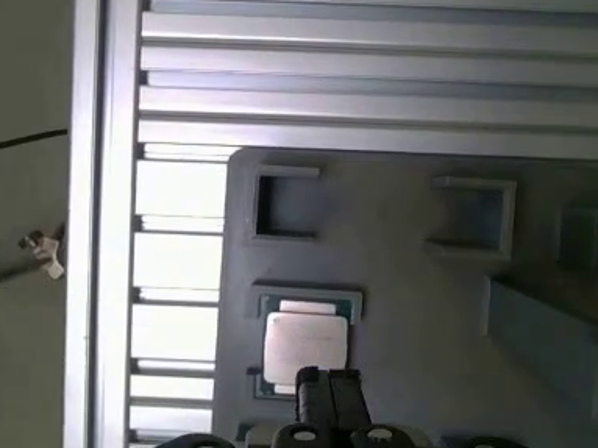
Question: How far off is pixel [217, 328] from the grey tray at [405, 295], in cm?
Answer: The distance from the grey tray at [405, 295] to pixel [217, 328] is 10.2 cm.

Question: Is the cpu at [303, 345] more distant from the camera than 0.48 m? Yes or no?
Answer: No

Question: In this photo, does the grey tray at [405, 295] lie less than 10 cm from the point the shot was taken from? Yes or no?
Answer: No

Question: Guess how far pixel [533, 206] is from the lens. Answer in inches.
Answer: The camera sees pixel [533, 206] at a depth of 13.0 in.

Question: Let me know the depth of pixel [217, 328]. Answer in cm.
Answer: From the lens, pixel [217, 328] is about 33.3 cm away.

